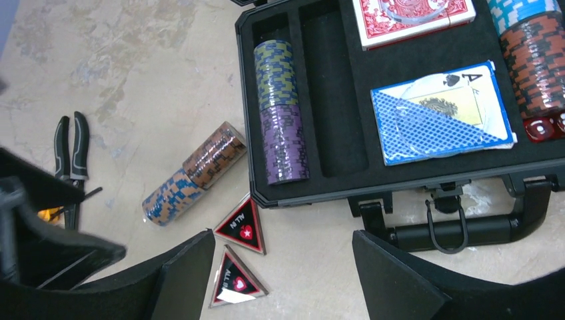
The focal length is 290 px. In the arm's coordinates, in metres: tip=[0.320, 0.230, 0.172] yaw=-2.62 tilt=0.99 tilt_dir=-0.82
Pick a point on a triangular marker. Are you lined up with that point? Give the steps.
Triangular marker: pixel (238, 287)
Going straight down, the gripper lands at: (334, 231)
Gap right in the image ≈ -0.106 m
Gap up in the image ≈ -0.058 m
Image right, in the arm's axes = (cos(yaw), sin(yaw)) = (cos(-2.62), sin(-2.62)) = (-0.867, -0.498)
Image up, in the arm's axes = (-sin(yaw), cos(yaw)) = (0.498, -0.867)
Move = gap right × image right + gap up × image up = -0.106 × (-0.867, -0.498) + (-0.058) × (0.498, -0.867) = (0.063, 0.103) m
New position = tip + move = (0.320, 0.230) + (0.063, 0.103) = (0.383, 0.333) m
Length of the move = √(0.063² + 0.103²) = 0.121 m
Lined up (within 0.02 m)? 0.121 ≥ 0.02, so no
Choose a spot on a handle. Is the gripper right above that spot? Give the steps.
Handle: pixel (79, 173)
Going straight down, the gripper lands at: (334, 231)
Gap right in the image ≈ -0.349 m
Gap up in the image ≈ 0.079 m
Image right, in the arm's axes = (cos(yaw), sin(yaw)) = (cos(-2.62), sin(-2.62)) = (-0.867, -0.498)
Image up, in the arm's axes = (-sin(yaw), cos(yaw)) = (0.498, -0.867)
Move = gap right × image right + gap up × image up = -0.349 × (-0.867, -0.498) + 0.079 × (0.498, -0.867) = (0.342, 0.105) m
New position = tip + move = (0.320, 0.230) + (0.342, 0.105) = (0.662, 0.335) m
Length of the move = √(0.342² + 0.105²) = 0.358 m
Lined up (within 0.02 m)? 0.358 ≥ 0.02, so no
